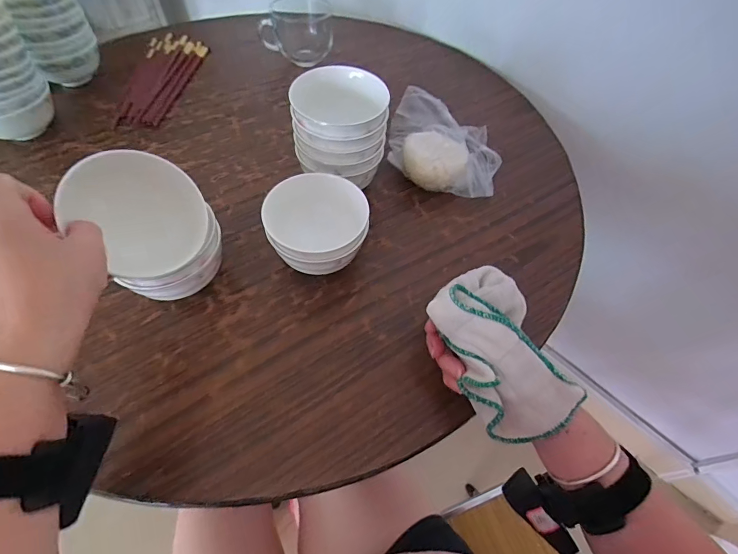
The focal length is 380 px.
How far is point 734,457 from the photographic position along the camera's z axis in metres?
0.846

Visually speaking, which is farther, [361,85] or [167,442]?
[361,85]

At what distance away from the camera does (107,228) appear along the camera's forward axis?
1.008ft

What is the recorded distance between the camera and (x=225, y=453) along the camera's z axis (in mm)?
322

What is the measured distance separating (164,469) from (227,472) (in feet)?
0.170

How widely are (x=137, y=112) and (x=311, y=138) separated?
34.1 centimetres

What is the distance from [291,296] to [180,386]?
0.441 ft

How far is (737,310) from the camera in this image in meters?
0.602

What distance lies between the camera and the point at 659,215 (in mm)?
598

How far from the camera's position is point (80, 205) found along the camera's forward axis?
29.4 centimetres

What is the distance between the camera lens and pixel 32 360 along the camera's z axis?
0.719 feet

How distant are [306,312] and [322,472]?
0.498 ft

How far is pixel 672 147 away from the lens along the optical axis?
1.676ft

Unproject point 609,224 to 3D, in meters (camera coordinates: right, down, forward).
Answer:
(0.462, -0.100, 0.722)

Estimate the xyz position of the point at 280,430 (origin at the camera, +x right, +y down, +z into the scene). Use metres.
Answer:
(-0.079, 0.137, 0.335)

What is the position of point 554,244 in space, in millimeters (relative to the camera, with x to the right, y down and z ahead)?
(228, -40, 463)

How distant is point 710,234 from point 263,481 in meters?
0.646

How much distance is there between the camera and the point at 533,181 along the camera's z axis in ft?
1.728

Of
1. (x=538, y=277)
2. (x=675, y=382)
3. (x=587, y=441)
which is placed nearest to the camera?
(x=587, y=441)

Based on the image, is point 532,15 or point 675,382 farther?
point 675,382

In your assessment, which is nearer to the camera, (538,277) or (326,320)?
(326,320)

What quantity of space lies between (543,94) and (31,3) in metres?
0.815

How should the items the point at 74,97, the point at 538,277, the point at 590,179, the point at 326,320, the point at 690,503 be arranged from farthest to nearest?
the point at 690,503 > the point at 590,179 > the point at 74,97 > the point at 538,277 > the point at 326,320
